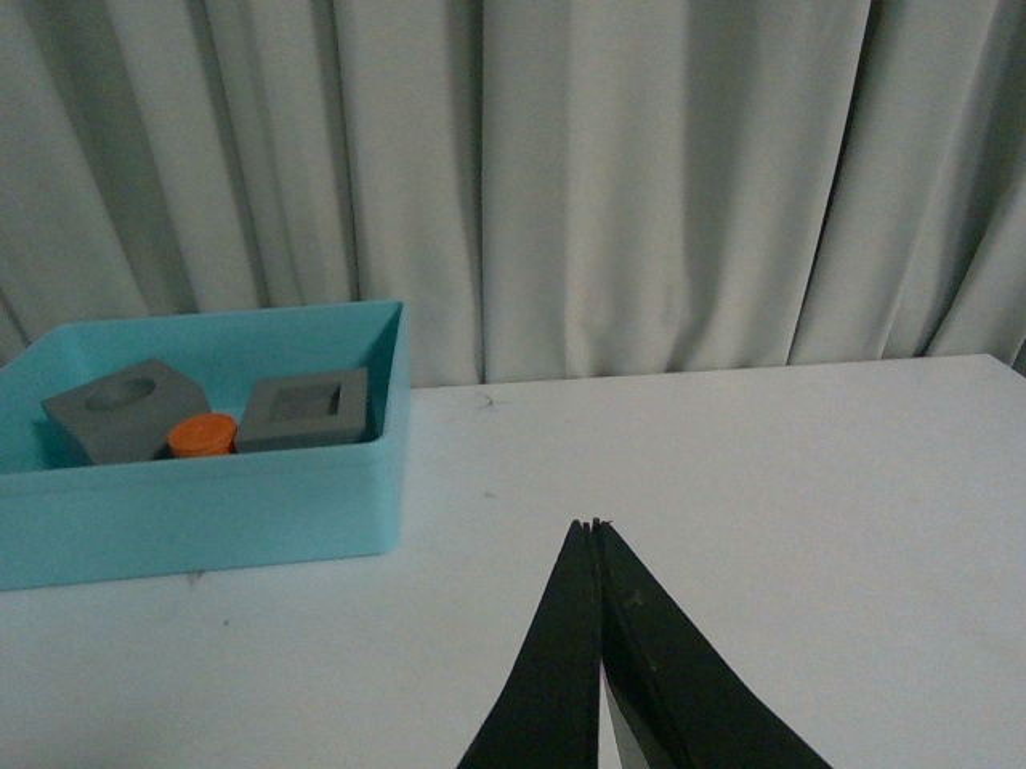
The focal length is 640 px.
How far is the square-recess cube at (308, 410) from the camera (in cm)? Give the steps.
Actual size ≈ 9.0 cm
Endpoints: (242, 417), (367, 404)
Apparent size = √((367 - 242)² + (417 - 404)²) = 126 px
Distance = focal length × actual size / apparent size = 640 × 9.0 / 126 = 45.7 cm
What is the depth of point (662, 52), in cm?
50.3
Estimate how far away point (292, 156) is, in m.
0.52
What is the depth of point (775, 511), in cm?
48.6
